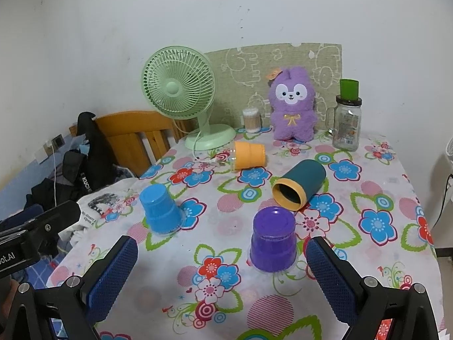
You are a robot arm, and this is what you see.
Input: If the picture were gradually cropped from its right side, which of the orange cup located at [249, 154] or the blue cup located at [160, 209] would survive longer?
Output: the blue cup
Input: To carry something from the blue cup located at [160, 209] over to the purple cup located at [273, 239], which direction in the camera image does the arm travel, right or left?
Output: right
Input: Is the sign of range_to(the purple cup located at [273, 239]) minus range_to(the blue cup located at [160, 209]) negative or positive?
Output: negative
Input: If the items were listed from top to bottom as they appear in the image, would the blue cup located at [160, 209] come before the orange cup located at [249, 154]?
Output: no
